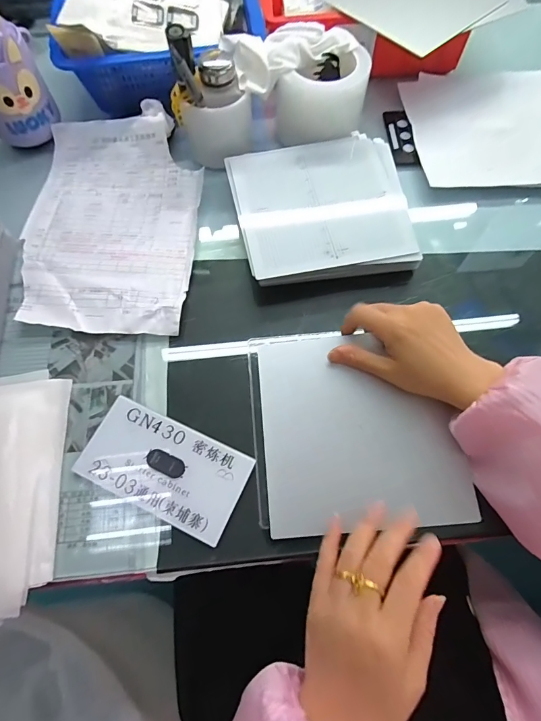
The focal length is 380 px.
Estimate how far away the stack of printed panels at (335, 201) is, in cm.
45.0
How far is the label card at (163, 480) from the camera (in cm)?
35.1
